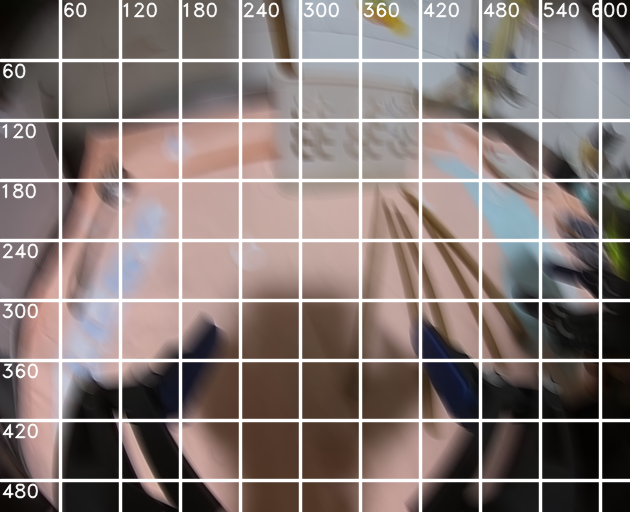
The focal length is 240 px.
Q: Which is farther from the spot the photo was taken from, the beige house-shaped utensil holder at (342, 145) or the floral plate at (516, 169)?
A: the floral plate
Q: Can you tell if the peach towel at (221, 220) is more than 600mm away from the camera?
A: no
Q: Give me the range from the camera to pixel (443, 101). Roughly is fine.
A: 232mm
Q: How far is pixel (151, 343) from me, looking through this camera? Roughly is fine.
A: 146mm
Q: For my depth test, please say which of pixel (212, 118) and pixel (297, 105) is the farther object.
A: pixel (212, 118)
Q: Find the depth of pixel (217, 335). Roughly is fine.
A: 105mm
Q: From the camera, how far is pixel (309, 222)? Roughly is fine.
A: 250mm
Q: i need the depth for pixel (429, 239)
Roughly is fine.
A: 245mm
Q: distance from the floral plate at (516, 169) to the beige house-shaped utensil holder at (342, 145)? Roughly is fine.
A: 517mm
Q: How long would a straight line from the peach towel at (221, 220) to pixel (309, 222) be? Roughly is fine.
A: 96mm
